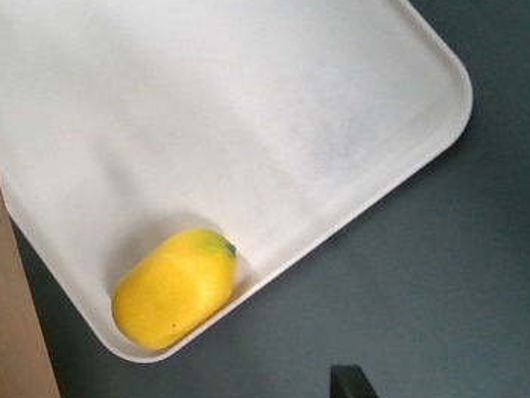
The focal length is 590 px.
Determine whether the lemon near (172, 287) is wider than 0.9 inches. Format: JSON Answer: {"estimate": true}
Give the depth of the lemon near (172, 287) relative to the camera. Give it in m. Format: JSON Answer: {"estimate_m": 0.319}
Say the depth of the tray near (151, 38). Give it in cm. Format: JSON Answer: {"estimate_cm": 36.3}
